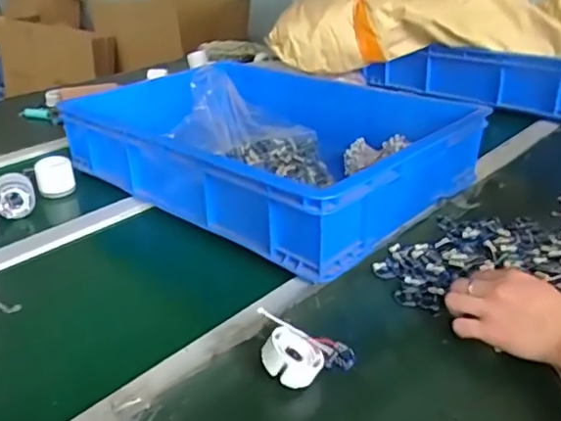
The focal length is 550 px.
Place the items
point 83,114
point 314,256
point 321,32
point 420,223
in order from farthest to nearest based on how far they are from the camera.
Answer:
1. point 321,32
2. point 83,114
3. point 420,223
4. point 314,256

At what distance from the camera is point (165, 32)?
2.37 meters

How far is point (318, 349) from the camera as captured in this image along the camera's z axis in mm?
530

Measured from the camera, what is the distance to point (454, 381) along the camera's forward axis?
516 millimetres

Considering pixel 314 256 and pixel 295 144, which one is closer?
pixel 314 256

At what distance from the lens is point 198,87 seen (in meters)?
0.96

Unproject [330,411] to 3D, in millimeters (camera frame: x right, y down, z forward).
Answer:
(44, 179, 494)

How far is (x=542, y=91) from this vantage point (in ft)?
3.73

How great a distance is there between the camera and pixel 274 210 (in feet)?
2.14

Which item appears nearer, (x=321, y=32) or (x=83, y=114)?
(x=83, y=114)

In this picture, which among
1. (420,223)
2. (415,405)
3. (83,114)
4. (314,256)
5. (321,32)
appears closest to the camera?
(415,405)

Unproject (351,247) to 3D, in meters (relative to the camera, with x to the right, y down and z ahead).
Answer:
(0.087, 0.045, 0.686)

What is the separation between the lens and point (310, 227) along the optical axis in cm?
62.5

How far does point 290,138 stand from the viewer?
2.997 ft

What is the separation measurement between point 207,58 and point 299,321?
1.20m

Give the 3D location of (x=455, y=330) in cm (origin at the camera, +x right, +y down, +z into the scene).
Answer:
(17.5, 12.0, 56.7)

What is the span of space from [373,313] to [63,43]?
2.55 m

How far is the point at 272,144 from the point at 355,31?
1.524 feet

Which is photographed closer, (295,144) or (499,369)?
(499,369)

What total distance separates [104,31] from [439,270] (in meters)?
2.28

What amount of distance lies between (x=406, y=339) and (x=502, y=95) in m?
0.81

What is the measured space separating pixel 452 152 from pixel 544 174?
0.831ft

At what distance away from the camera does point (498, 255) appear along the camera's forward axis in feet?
2.27
